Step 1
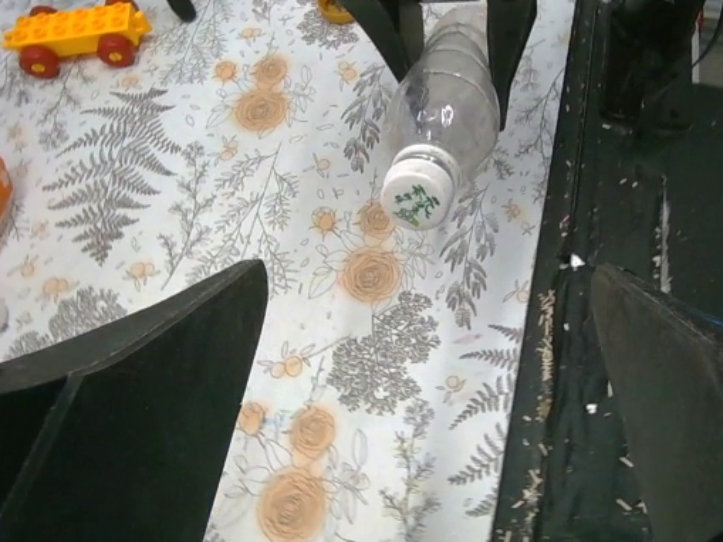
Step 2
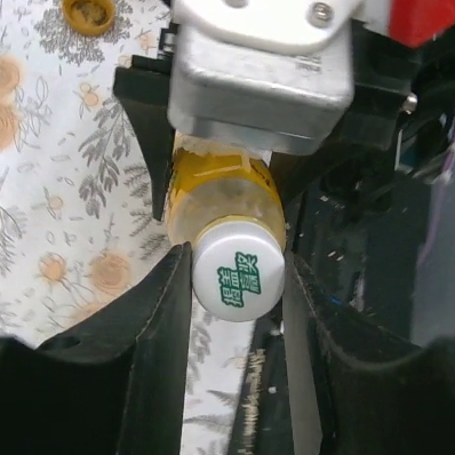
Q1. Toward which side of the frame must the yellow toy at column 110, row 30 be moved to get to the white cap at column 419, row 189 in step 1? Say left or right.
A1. Right.

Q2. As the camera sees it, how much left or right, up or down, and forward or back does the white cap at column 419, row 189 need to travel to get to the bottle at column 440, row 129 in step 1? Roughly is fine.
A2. 0.01 m right, 0.03 m up, 0.03 m forward.

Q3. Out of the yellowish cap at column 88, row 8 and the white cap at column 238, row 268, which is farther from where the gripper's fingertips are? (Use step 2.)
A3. The yellowish cap.

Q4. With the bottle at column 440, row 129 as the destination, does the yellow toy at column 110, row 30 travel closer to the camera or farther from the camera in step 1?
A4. Closer.

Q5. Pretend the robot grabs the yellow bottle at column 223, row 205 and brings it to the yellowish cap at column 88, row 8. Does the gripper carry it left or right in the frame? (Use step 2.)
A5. Left.

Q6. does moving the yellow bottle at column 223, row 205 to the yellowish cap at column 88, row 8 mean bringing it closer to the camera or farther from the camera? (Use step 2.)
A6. Farther.

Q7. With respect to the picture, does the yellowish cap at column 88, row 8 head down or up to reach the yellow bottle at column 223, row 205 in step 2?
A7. Down.

